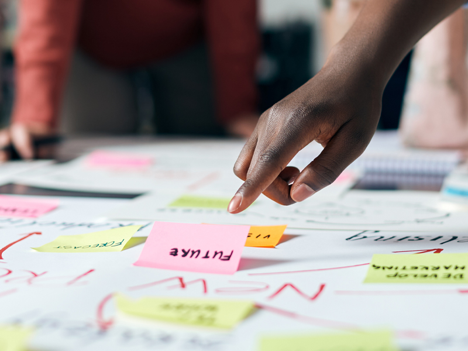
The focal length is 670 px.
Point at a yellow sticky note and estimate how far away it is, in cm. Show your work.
Position in the image: (189, 310)
Opposite edges: (117, 306), (250, 313)
Span in pixels = √((250 - 117)² + (313 - 306)²) = 133 px
Actual span ≈ 7.6 cm
Distance = focal length × actual span / span in pixels = 670 × 7.6 / 133 = 38.3 cm
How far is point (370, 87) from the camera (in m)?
0.510
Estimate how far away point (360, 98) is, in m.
0.502
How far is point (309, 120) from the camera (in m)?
0.479
